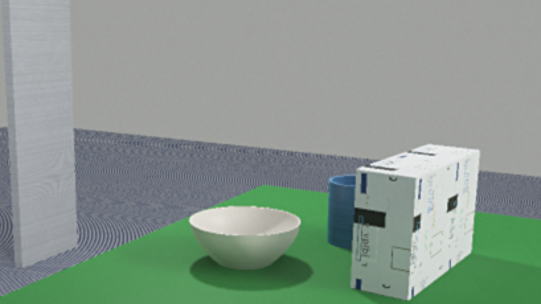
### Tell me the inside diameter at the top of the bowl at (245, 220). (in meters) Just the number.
0.142

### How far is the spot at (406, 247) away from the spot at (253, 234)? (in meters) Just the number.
0.263

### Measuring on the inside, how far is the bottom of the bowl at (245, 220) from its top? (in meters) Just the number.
0.048

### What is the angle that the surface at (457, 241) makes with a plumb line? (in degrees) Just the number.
0

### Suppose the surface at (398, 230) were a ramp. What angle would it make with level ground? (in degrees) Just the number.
90

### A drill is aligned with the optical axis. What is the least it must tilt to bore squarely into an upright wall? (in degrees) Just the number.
10

